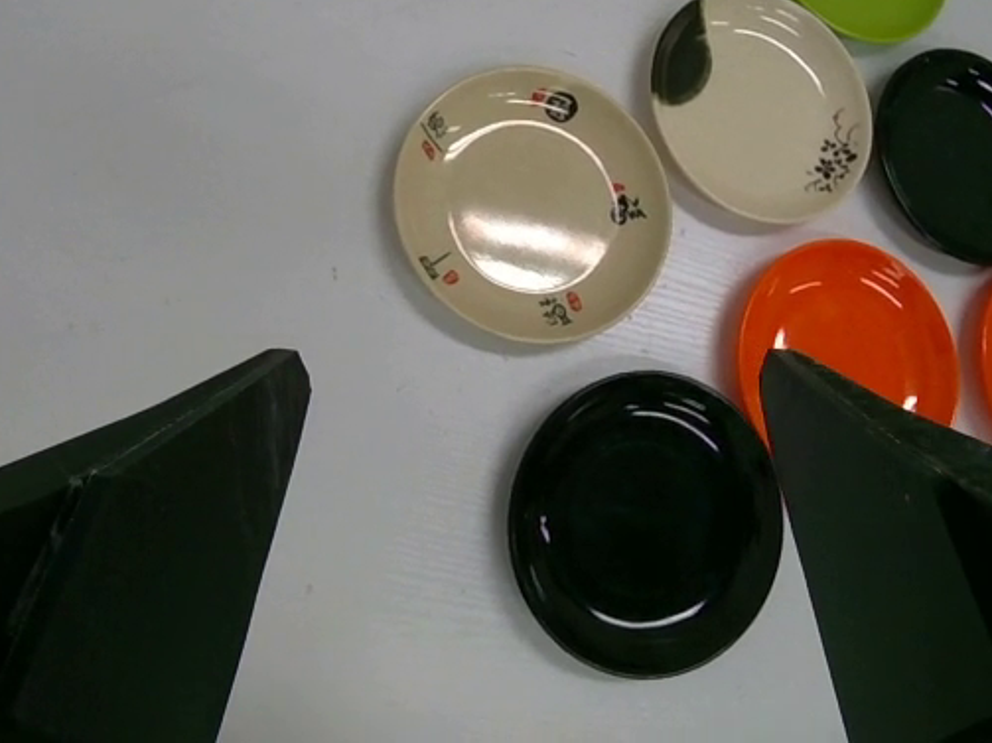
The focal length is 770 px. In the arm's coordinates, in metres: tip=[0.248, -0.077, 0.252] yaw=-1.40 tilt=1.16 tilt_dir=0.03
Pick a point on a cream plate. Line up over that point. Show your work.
Cream plate: pixel (758, 91)
Where the gripper would land: (400, 433)
Error right in the image: about 0.209 m
Error up in the image: about 0.210 m
Image right, in the arm's axes = (cos(yaw), sin(yaw)) = (cos(-1.40), sin(-1.40)) = (0.170, -0.985)
Image up, in the arm's axes = (-sin(yaw), cos(yaw)) = (0.985, 0.170)
Move = error right * image right + error up * image up = 0.209 * (0.170, -0.985) + 0.210 * (0.985, 0.170) = (0.242, -0.170) m
New position = tip + move = (0.248, -0.077) + (0.242, -0.170) = (0.490, -0.247) m
Distance to move = sqrt(0.242^2 + (-0.170)^2) = 0.296 m
Lined up before the move (within 0.02 m)? 0.296 >= 0.02, so no
